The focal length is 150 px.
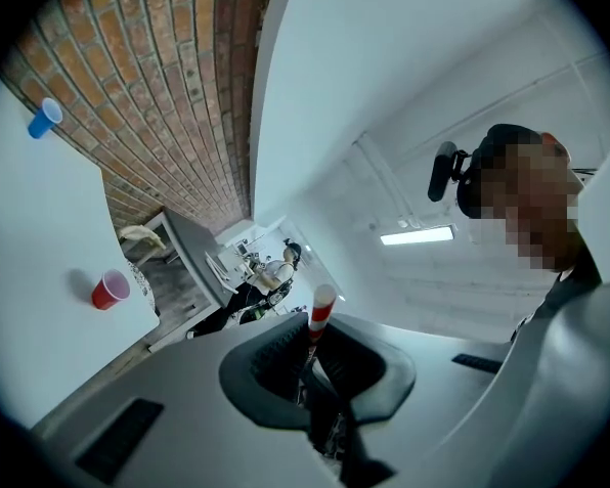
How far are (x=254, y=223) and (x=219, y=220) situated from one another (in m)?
1.02

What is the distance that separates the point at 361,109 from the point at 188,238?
1.83 meters

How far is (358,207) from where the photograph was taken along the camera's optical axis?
10.217 ft

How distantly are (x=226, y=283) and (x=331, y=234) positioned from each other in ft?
9.19

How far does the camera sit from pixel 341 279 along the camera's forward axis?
12.518 feet

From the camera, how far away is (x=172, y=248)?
5.789 feet

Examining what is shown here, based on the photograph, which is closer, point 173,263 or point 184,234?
point 184,234

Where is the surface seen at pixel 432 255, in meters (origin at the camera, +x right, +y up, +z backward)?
(2.553, -0.245, -2.587)

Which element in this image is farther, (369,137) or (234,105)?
(369,137)

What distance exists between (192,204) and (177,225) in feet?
0.94

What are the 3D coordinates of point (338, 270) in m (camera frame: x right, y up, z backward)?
(0.822, -0.666, -3.784)

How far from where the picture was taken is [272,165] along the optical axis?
47.94 inches

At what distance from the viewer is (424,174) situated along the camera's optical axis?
178.0 centimetres

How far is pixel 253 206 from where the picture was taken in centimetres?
211.6

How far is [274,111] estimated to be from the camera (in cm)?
61.7

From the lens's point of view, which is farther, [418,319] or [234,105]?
[418,319]

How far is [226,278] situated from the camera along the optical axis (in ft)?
4.83

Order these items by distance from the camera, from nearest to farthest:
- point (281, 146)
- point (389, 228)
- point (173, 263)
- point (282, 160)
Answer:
point (281, 146)
point (282, 160)
point (173, 263)
point (389, 228)

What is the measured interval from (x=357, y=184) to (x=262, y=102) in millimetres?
2534

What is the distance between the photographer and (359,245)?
394.1 centimetres

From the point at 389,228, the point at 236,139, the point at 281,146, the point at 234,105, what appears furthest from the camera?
the point at 389,228

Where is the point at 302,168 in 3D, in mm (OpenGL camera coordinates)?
(-37, 924, -1780)

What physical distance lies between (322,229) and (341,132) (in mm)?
2482
